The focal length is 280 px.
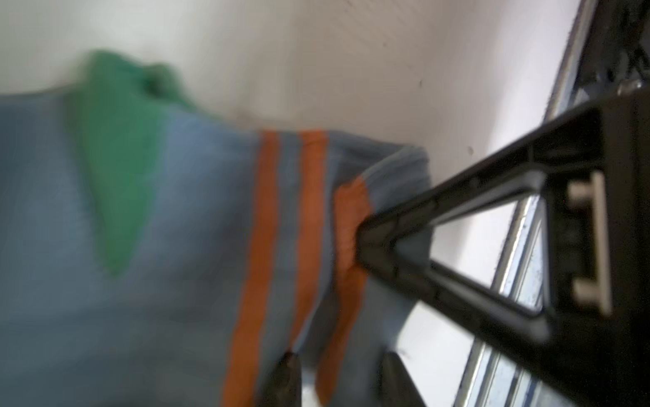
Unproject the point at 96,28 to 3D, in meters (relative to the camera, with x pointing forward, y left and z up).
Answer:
(0.083, 0.063, 0.046)

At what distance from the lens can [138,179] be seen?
8.1 centimetres

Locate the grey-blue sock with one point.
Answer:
[185,237]

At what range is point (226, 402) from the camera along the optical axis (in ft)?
0.312

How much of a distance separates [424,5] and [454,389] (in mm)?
188

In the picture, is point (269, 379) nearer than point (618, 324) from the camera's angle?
No

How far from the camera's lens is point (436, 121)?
0.432ft

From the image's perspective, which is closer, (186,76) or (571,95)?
(186,76)

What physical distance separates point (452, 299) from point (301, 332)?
53mm

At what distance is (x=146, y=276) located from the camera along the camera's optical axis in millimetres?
88

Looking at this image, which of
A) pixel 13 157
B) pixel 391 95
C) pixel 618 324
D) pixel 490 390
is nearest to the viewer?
pixel 618 324

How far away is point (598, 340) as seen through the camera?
50 mm

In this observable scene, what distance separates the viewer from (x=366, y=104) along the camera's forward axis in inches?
4.60

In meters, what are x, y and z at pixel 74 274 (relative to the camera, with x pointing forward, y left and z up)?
(0.080, 0.068, -0.018)

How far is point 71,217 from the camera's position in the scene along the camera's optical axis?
3.07 inches

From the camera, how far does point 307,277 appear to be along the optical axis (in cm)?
9.9

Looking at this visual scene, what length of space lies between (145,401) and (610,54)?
0.292 metres

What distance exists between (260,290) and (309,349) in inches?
1.35
